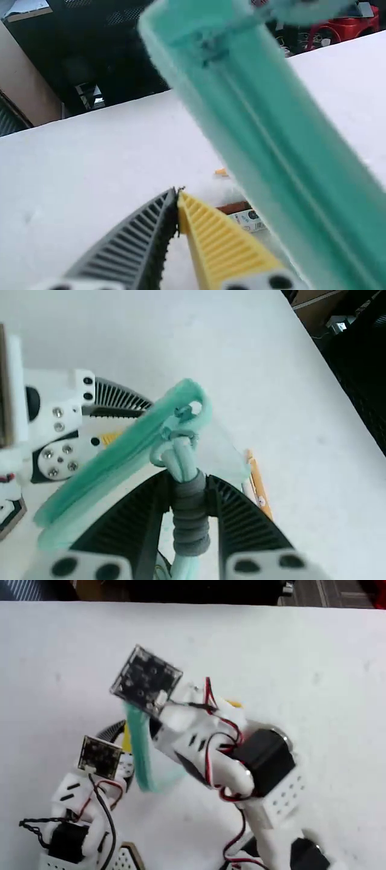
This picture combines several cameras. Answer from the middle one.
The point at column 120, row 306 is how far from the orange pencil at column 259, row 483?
0.328 m
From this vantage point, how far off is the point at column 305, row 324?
1.261 m
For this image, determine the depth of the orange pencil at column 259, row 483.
0.376 m
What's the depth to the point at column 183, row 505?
0.126 m
